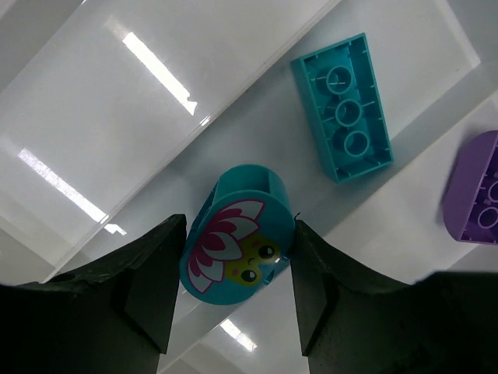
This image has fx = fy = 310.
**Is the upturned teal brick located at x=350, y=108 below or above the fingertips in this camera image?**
above

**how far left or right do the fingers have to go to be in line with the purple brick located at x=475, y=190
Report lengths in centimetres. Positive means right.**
13.0

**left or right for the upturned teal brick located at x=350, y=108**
right

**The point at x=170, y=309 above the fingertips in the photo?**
no

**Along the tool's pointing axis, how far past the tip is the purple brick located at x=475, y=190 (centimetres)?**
2.5

